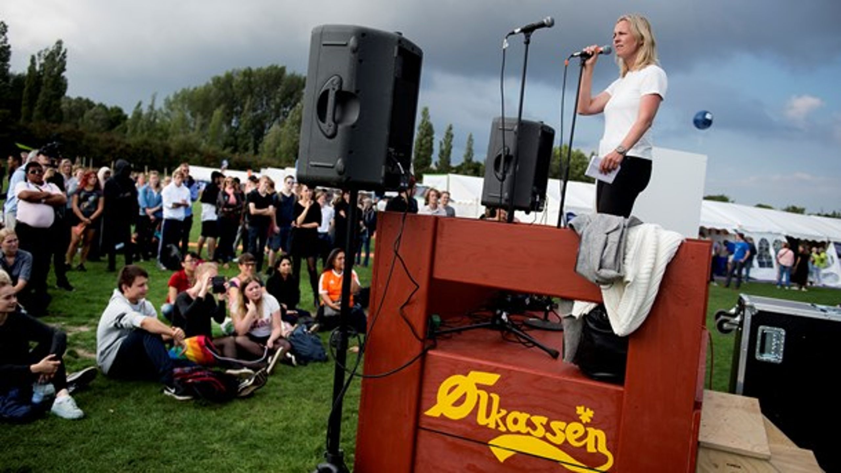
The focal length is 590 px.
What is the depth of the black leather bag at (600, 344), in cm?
254.9
